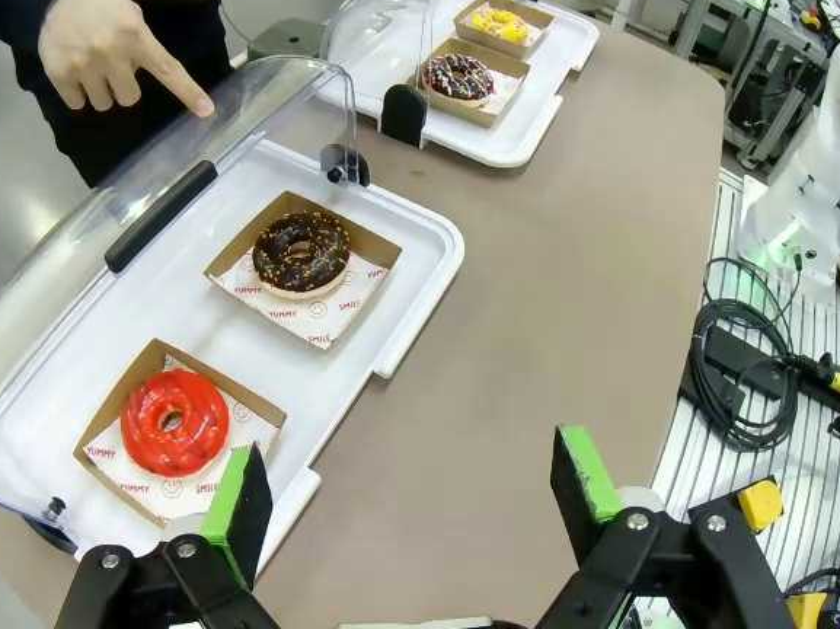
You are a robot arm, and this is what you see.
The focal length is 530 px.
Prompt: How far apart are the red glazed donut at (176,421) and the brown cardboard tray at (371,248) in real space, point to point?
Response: The actual distance between the red glazed donut at (176,421) and the brown cardboard tray at (371,248) is close to 24.4 cm.

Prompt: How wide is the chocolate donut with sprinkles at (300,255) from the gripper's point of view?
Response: Width-wise, the chocolate donut with sprinkles at (300,255) comes in at 9.1 cm.

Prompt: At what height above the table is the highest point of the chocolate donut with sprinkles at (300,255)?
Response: Measured up from the table, the highest point of the chocolate donut with sprinkles at (300,255) is at 4.4 cm.

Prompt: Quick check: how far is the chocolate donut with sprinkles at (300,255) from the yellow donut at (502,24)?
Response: The 3D distance between the chocolate donut with sprinkles at (300,255) and the yellow donut at (502,24) comes to 52.6 cm.

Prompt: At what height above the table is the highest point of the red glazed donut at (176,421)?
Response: The top of the red glazed donut at (176,421) is 4.3 cm above the table.

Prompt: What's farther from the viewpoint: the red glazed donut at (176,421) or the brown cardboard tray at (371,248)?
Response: In this photo, of the red glazed donut at (176,421) and the brown cardboard tray at (371,248), the more distant one is the brown cardboard tray.

